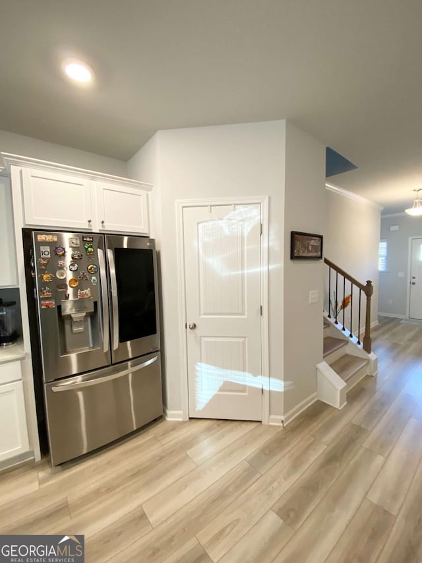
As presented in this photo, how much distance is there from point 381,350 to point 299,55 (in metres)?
4.42

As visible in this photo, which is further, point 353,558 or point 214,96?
point 214,96

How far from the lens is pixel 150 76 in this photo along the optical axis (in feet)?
4.96

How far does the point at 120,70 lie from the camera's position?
4.78ft

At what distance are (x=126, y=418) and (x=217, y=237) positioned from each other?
5.85 ft

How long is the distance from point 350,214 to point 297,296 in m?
3.04

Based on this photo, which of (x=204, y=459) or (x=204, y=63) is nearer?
(x=204, y=63)

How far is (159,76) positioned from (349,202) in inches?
158

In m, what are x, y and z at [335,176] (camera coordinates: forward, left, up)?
(3.37, -1.80, 1.52)

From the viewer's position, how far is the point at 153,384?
2.19m

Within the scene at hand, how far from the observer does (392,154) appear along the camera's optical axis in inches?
106

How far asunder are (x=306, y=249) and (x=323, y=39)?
1474mm

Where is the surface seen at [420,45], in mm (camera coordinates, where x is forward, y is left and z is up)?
(1319, -1190, 1338)

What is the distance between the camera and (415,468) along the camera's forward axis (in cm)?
173

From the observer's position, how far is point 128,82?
61.1 inches

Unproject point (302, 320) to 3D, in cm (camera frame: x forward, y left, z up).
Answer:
(235, -92, -39)

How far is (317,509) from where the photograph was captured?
4.74 ft

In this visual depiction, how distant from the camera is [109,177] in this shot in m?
1.95

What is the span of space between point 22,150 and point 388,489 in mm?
4003

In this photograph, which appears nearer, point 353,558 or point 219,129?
point 353,558

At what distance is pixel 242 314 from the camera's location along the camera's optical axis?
2170 mm
